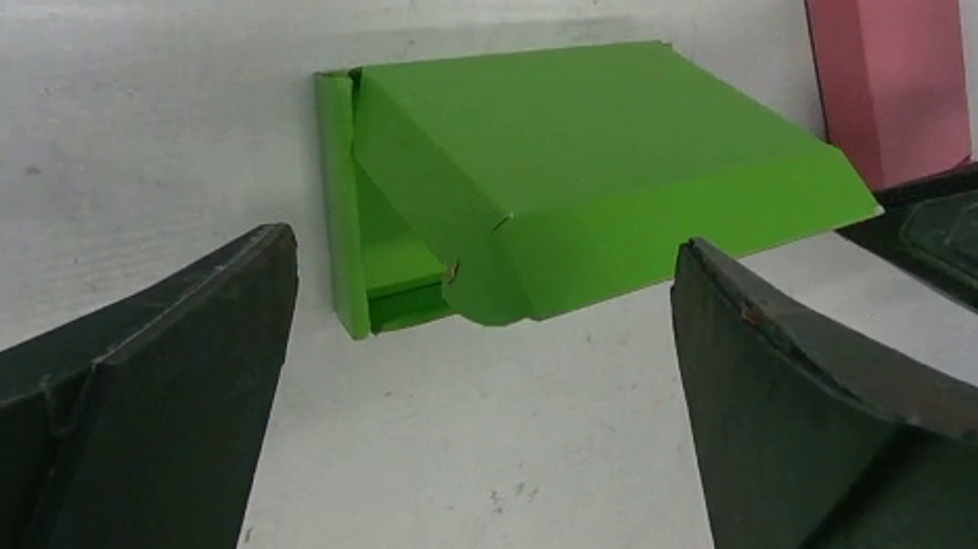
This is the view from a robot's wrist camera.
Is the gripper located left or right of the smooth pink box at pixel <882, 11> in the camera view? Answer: Left
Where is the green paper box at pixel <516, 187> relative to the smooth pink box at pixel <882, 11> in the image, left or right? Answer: Left
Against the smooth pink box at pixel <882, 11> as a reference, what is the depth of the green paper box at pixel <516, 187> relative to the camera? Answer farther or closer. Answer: Closer
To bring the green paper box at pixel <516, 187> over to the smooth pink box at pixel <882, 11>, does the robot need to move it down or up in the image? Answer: Up
